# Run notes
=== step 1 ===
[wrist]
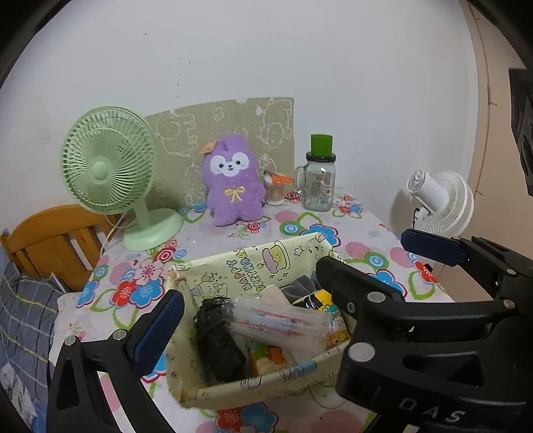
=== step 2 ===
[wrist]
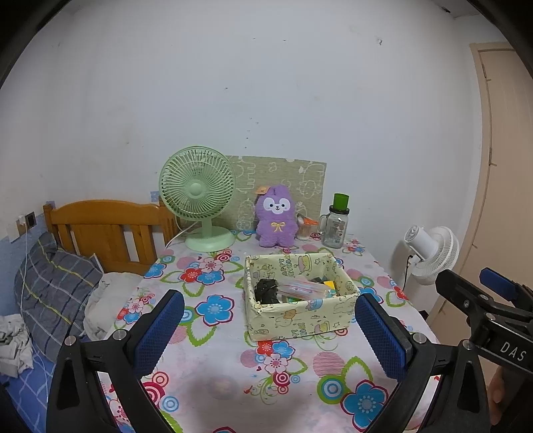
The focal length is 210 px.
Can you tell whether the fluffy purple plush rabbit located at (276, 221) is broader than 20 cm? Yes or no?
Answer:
no
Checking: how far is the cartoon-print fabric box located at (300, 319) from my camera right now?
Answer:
32.2 cm
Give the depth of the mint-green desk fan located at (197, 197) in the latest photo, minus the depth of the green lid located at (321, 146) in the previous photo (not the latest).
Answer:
9.4 cm
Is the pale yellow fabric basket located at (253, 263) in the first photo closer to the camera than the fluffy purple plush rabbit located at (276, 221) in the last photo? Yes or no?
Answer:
yes
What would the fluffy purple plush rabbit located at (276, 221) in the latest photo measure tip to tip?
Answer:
21.9 cm
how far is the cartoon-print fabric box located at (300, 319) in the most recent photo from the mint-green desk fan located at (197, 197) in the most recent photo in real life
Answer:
39.3 cm
